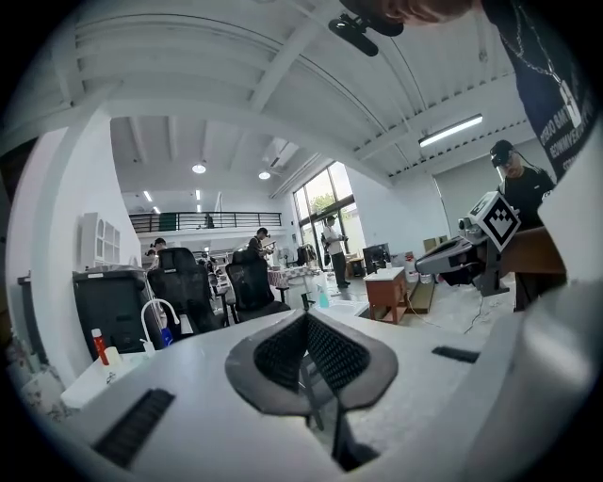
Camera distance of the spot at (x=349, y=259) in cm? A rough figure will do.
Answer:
Estimated at 479 cm.
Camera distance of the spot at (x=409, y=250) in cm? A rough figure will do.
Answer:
Estimated at 343 cm.
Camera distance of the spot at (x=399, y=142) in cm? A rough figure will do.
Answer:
Estimated at 208 cm.
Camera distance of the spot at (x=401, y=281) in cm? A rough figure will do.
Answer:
Estimated at 178 cm.
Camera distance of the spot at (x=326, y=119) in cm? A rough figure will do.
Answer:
Estimated at 152 cm.
